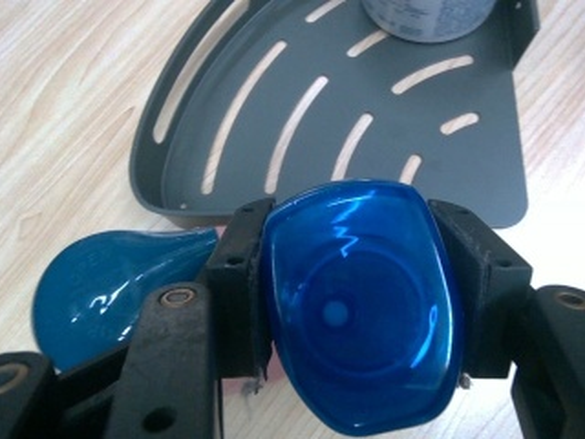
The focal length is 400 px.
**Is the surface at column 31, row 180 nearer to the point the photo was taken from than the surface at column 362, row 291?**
no

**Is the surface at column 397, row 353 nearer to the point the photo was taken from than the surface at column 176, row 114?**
yes

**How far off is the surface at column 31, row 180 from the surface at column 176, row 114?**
11.0 centimeters

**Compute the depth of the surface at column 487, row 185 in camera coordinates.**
22.9 centimeters

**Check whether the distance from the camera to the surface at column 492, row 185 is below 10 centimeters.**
no

